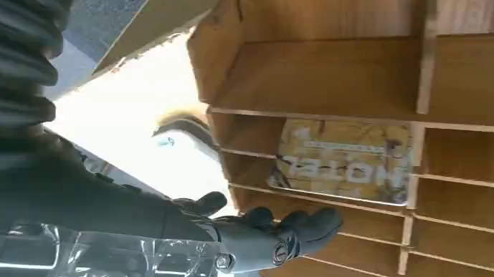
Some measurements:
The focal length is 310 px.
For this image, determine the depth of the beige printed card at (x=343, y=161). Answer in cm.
12 centimetres
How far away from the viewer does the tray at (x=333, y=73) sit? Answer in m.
0.15 metres
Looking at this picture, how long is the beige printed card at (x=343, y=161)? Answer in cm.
5 centimetres
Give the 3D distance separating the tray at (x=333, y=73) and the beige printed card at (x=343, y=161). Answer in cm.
5 centimetres
